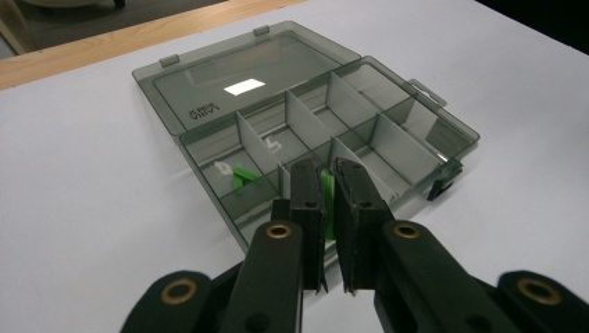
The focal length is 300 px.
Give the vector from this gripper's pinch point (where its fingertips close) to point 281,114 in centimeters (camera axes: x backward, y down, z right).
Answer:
(-16.0, -5.5, -2.2)

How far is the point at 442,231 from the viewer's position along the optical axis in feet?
0.756

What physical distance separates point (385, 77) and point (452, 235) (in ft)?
0.492

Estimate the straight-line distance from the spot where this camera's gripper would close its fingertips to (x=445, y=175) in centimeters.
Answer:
15.1

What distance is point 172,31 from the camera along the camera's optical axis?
416mm

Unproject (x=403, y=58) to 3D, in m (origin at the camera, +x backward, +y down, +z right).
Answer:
(-0.365, -0.131, 0.132)

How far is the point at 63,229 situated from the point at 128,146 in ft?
0.272

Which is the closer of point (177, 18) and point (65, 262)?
point (65, 262)

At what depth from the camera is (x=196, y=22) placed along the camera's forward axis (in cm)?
43.0

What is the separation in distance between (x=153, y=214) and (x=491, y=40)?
1.493 feet

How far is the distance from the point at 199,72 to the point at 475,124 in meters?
0.290

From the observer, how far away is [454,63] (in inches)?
14.31

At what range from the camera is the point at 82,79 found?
0.316 metres

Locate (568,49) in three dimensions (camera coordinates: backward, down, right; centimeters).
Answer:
(-39.4, -15.4, 36.0)

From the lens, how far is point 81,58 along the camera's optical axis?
36.6 centimetres

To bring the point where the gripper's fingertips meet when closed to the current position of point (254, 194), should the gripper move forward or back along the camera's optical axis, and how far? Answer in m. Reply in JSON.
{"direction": "forward", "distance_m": 0.103}

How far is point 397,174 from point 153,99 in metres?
0.233

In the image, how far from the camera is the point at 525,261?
0.219 meters

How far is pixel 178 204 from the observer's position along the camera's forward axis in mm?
234

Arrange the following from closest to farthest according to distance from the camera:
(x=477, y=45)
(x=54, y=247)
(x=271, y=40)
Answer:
(x=54, y=247)
(x=271, y=40)
(x=477, y=45)

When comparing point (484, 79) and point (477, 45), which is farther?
point (477, 45)

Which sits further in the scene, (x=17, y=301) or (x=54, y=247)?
(x=54, y=247)

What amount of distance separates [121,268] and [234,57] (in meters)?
0.242

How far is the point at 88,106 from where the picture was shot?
0.293 metres

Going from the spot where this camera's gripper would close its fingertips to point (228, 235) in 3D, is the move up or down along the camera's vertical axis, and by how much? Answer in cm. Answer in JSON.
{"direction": "down", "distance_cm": 4.3}

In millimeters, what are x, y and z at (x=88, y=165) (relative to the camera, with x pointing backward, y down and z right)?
(-251, -1, -174)

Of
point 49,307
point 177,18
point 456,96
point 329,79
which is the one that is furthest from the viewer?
point 177,18
